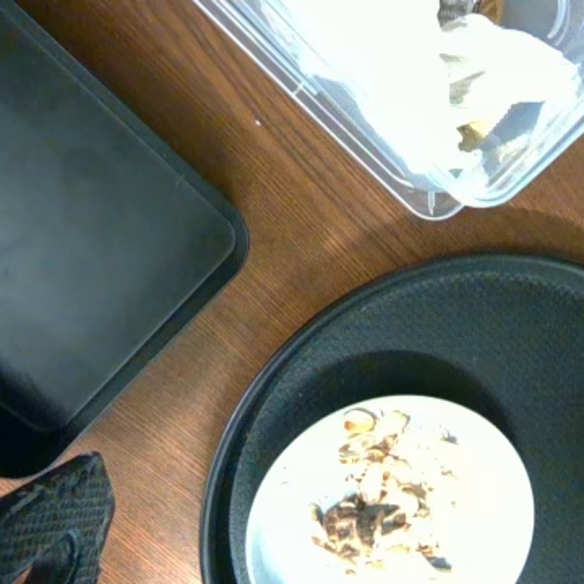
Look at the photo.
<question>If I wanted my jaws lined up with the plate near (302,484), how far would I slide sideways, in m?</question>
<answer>left by 0.043</answer>
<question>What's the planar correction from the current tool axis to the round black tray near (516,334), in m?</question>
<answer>right by 0.095 / down by 0.105</answer>
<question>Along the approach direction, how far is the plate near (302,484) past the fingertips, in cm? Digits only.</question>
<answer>17.2</answer>
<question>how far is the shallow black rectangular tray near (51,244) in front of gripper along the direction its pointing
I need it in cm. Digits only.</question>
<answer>20.2</answer>
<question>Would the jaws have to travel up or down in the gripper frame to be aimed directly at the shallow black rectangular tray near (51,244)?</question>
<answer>down</answer>
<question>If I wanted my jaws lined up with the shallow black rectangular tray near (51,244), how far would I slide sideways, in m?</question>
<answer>left by 0.179</answer>
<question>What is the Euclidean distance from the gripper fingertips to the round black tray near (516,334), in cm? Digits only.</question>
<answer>27.0</answer>
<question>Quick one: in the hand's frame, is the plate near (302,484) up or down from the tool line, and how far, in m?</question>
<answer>down by 0.179</answer>
